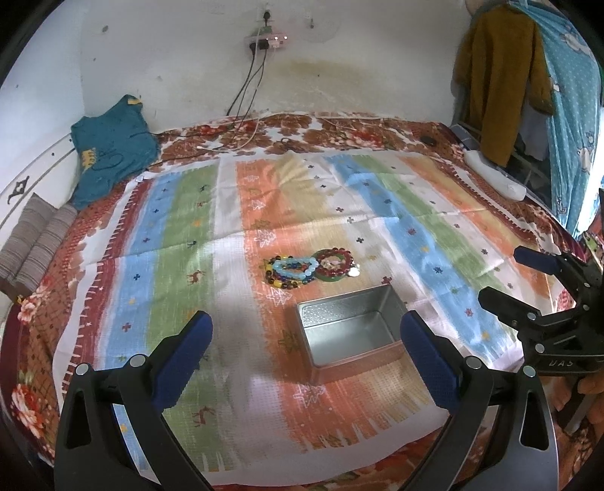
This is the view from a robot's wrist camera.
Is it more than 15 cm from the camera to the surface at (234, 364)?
yes
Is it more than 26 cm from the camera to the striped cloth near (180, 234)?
yes
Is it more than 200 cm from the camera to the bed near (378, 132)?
no
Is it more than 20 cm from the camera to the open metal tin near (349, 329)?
yes
